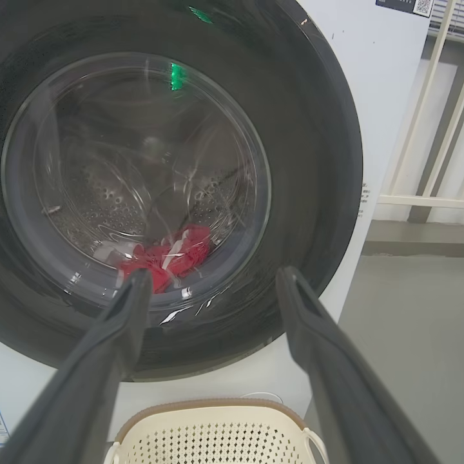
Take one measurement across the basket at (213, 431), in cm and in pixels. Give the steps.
True size ≈ 27.1 cm
Edges: (120, 431), (312, 431)
Apparent size = 312 - 120 = 192 px
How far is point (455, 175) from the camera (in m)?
1.499
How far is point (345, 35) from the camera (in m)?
0.311
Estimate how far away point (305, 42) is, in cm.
26.9
